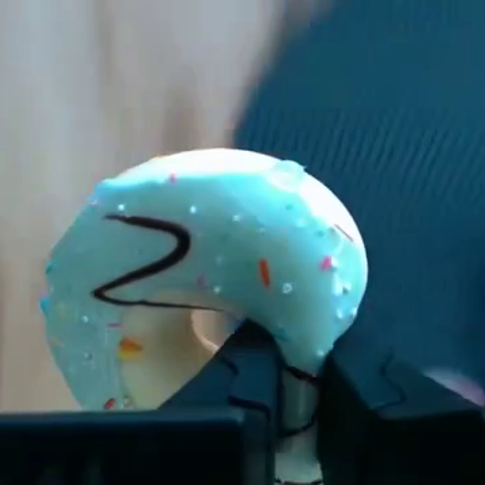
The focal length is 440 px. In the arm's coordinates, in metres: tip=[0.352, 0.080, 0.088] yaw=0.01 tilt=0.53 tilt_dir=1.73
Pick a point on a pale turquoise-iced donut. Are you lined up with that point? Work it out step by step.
Pale turquoise-iced donut: pixel (205, 275)
Spot straight below the gripper: (293, 317)
Offset right in the image ≈ -0.017 m
Offset up in the image ≈ 0.008 m
Image right, in the arm's axes = (cos(yaw), sin(yaw)) = (cos(0.01), sin(0.01)) = (1.000, 0.010)
Image up, in the arm's axes = (-sin(yaw), cos(yaw)) = (-0.010, 1.000)
Move = offset right * image right + offset up * image up = -0.017 * (1.000, 0.010) + 0.008 * (-0.010, 1.000) = (-0.017, 0.008) m
New position = tip + move = (0.352, 0.080) + (-0.017, 0.008) = (0.335, 0.088) m
Length of the move = sqrt((-0.017)^2 + 0.008^2) = 0.019 m
Lined up (within 0.02 m)? 0.019 < 0.02, so yes
